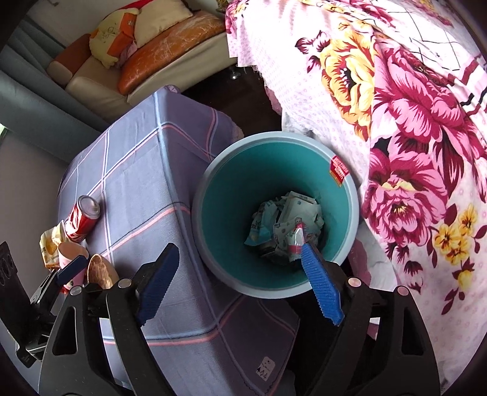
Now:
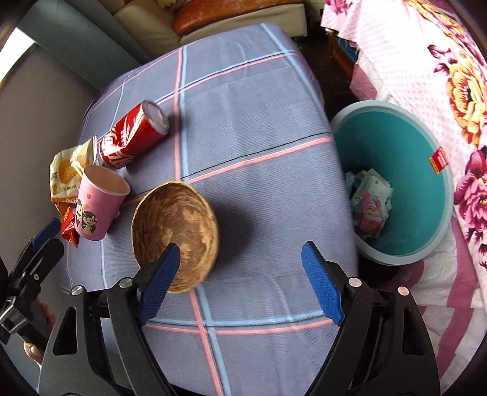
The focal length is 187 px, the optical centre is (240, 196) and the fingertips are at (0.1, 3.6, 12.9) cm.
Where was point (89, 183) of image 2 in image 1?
[62, 257]
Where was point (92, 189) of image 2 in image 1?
[65, 260]
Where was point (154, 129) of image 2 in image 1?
[88, 218]
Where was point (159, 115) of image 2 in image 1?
[92, 204]
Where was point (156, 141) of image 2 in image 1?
[94, 222]
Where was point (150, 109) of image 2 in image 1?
[83, 204]
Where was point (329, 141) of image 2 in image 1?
[172, 211]
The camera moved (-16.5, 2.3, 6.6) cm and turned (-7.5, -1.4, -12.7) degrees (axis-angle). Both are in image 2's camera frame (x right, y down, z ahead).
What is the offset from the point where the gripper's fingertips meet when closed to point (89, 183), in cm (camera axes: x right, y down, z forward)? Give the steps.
Same point in image 1: (62, 257)
Lens distortion: too large to triangulate
Depth by eye ~ 16.3 cm
Right of the camera ~ -17.4 cm
Down from the camera ~ -1.5 cm
Offset = (right, down, depth) - fingertips = (-17.4, -1.5, 16.3) - (0.1, 3.6, 12.9) = (-17.5, -5.1, 3.4) cm
Between the fingers? no
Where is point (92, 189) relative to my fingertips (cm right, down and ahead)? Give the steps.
Same point in image 1: (65, 260)
Lens distortion: too large to triangulate
Depth by eye ~ 16.6 cm
Right of the camera ~ -16.9 cm
Down from the camera ~ -0.8 cm
Offset = (right, down, depth) - fingertips = (-16.9, -0.8, 16.6) - (0.1, 3.6, 12.9) = (-17.0, -4.4, 3.7) cm
Between the fingers? no
